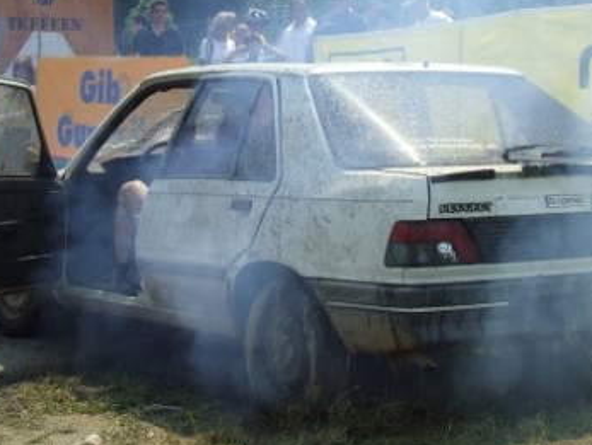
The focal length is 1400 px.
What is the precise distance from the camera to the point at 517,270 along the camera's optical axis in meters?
5.71

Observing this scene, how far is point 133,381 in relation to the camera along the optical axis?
6.95 meters

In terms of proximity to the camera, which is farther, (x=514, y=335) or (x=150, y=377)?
(x=150, y=377)

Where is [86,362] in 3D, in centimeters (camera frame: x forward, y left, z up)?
(741, 111, -74)

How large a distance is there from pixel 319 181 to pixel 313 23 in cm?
733

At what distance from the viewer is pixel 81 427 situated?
617 centimetres

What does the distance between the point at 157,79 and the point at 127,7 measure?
5801 centimetres

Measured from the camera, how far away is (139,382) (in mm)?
6903

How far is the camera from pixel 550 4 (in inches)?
736

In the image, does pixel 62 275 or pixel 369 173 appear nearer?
pixel 369 173

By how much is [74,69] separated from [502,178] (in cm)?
992

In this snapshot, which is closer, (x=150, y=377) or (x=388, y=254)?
(x=388, y=254)

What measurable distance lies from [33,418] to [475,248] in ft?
7.17

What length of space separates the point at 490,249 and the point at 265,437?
3.99 ft

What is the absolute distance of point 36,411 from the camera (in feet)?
21.2

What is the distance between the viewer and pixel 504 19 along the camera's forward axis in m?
10.0

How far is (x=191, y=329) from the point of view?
667cm

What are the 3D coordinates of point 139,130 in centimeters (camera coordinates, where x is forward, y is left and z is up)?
(777, 87, 51)

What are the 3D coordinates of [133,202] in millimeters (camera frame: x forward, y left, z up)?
(7140, 827, 105)

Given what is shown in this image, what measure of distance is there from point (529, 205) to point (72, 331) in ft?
11.2

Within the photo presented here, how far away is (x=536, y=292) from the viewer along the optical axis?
18.8 ft
